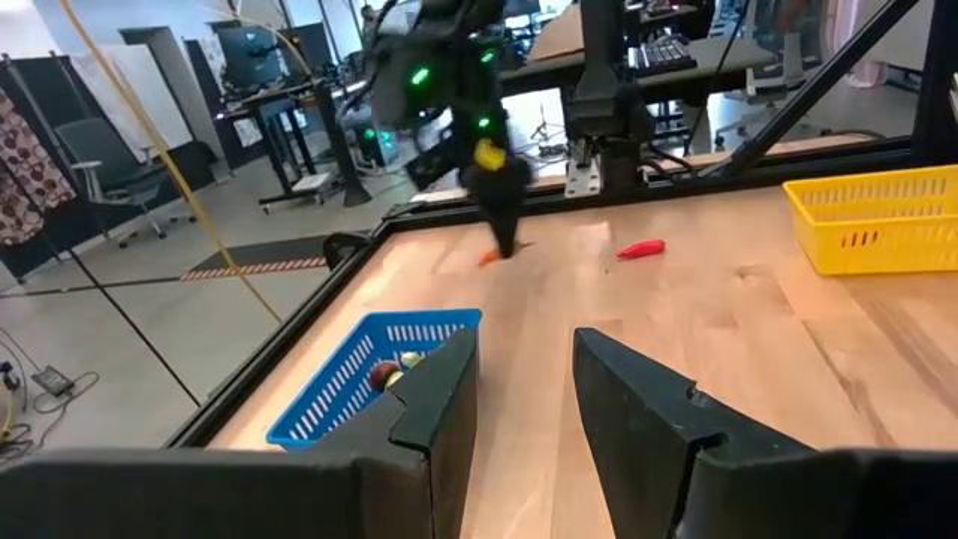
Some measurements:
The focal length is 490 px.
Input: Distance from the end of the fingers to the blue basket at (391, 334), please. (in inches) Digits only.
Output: 13.3
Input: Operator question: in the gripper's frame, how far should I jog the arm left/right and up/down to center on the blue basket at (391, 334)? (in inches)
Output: left: 3.6 and down: 5.6
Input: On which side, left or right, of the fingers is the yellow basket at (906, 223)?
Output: right
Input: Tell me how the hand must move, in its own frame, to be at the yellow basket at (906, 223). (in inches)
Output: right: 12.9, down: 1.5 and forward: 11.1
